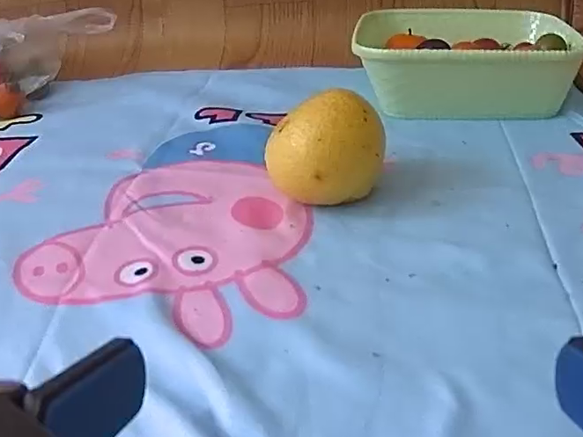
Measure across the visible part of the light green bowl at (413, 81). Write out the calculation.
Actual span ≈ 15.0 cm
Edge pixels: (363, 63), (581, 63)
Span in the image = 581 - 363 = 218 px
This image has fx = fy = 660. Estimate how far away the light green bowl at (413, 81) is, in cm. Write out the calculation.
Depth = focal length * actual span / span in the image = 660 * 15.0 / 218 = 45.4 cm
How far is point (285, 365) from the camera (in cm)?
25.3
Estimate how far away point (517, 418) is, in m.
0.22
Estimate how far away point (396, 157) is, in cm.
40.6
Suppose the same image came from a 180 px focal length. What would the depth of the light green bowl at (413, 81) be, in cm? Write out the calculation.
Depth = focal length * actual span / span in the image = 180 * 15.0 / 218 = 12.4 cm
